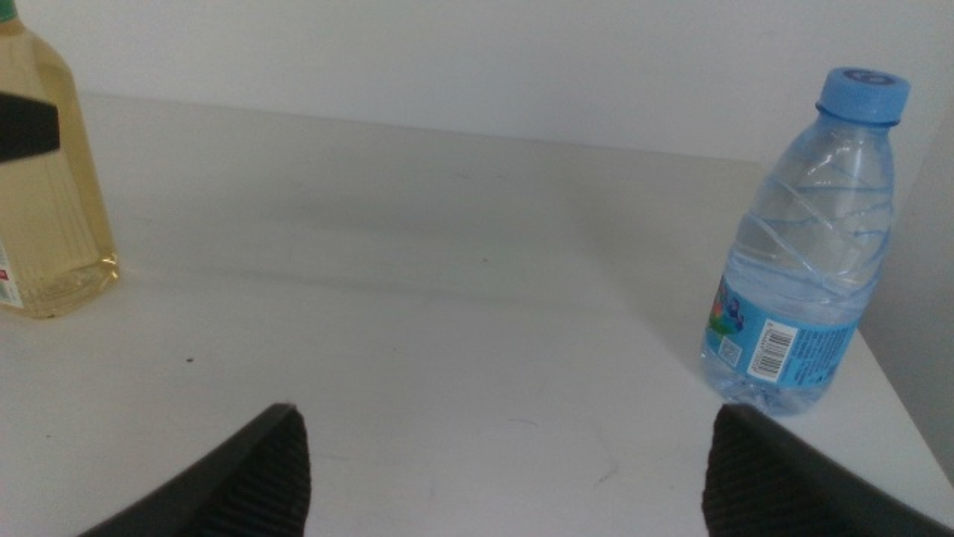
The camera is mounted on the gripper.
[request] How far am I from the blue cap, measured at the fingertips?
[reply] About 230 millimeters straight-line.
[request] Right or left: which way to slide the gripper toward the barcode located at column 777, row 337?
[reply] From what I can see, right.
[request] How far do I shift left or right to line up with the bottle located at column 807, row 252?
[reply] For the bottle located at column 807, row 252: 137 millimeters right.
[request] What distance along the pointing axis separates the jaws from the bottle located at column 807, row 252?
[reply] 181 millimeters or so.
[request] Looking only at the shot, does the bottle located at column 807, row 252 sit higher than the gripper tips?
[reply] Yes.
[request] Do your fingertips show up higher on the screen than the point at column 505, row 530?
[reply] Yes.
